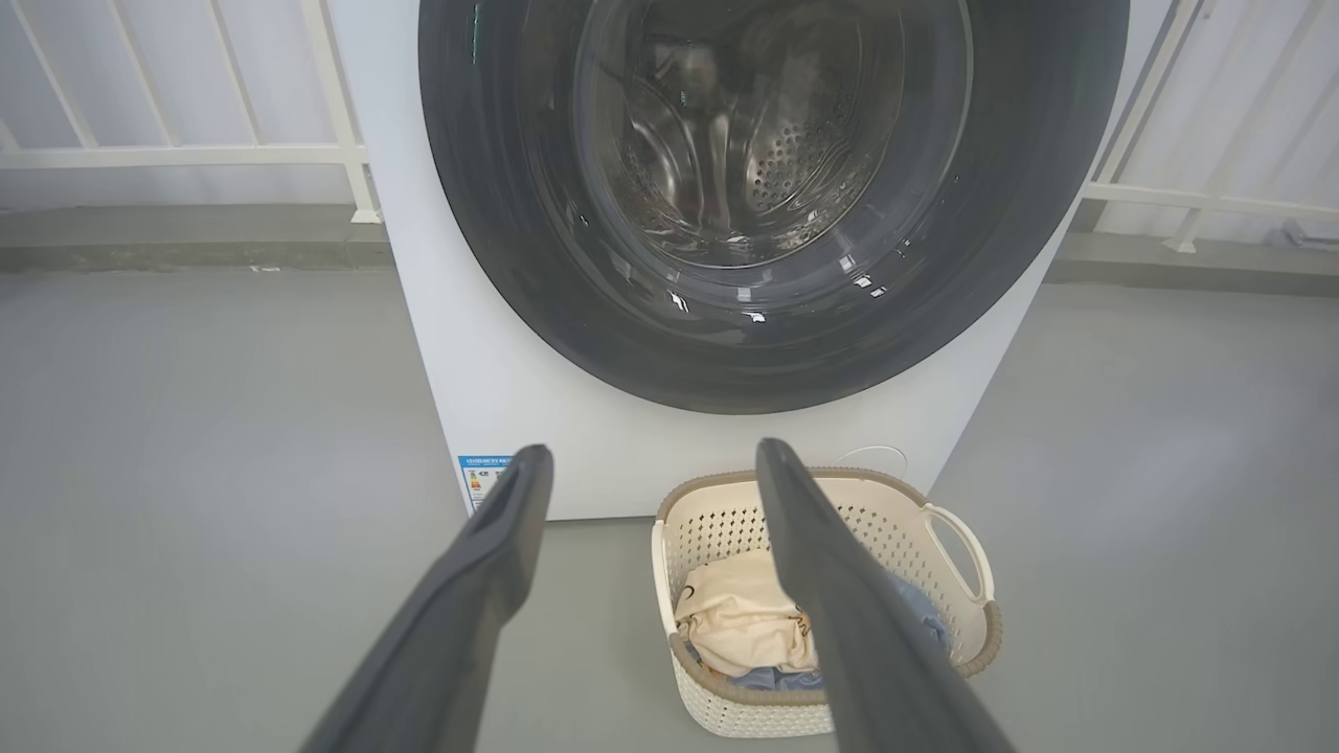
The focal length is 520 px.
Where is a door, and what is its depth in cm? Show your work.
Pixel: (502, 241)
Edge pixels: (449, 207), (1068, 207)
Apparent size = 1068 − 449 = 619 px
Physical size ≈ 45.1 cm
Distance = focal length × physical size ÷ apparent size = 520 × 45.1 ÷ 619 = 37.9 cm
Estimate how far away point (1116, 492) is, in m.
0.722
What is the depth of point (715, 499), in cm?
53.3
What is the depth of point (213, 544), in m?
0.570
